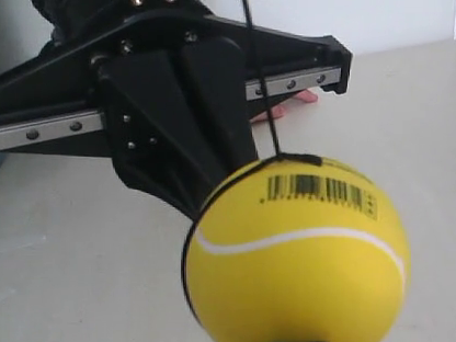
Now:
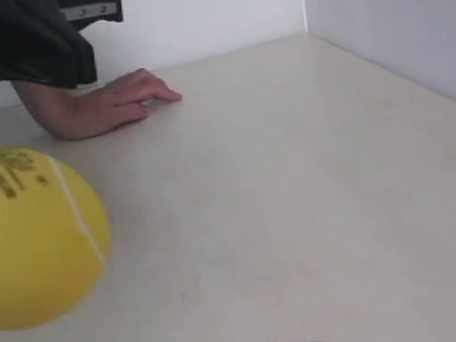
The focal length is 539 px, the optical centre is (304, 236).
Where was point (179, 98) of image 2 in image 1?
[314, 99]
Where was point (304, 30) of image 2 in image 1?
[452, 36]
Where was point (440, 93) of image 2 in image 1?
out of view
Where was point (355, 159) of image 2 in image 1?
out of view
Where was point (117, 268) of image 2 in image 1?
hidden
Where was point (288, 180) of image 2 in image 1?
[437, 207]
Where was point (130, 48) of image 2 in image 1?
hidden
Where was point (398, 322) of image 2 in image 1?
out of view
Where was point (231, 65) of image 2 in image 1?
[370, 68]
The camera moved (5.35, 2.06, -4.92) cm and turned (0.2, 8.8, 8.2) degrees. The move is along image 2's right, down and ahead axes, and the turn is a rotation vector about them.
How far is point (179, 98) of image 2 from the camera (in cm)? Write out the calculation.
In image 1: (314, 99)
Lens distortion: small
With the camera's turn undone = (314, 99) rotated by (-0.2, -8.8, -8.2) degrees = (211, 105)
Shift in x = 211 − 179 = 32 px
Pixels from centre = 211 − 304 = -93 px
Depth = (focal length × move right − pixels from centre × move ahead) ÷ shift = (539 × 5.35 − (-93) × (-4.92)) ÷ 32 = (2883.65 − 457.56) ÷ 32 = 2426.09 ÷ 32 = 75.8 cm
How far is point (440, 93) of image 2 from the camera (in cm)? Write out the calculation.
In image 1: out of view, so can't triangulate
Depth ≈ 66.8 cm
